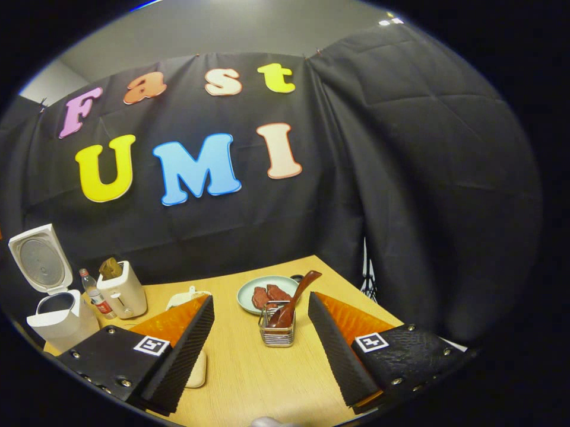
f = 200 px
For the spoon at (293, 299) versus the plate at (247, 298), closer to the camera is the spoon.
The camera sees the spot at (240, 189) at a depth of 78.5 centimetres.
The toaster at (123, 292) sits 35.6 centimetres from the camera.
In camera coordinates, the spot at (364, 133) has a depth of 80.6 centimetres.
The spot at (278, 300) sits 47.8 centimetres from the camera.
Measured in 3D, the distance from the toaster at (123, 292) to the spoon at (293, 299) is 47.8 centimetres.
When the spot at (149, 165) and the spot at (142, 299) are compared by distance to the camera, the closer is the spot at (142, 299).
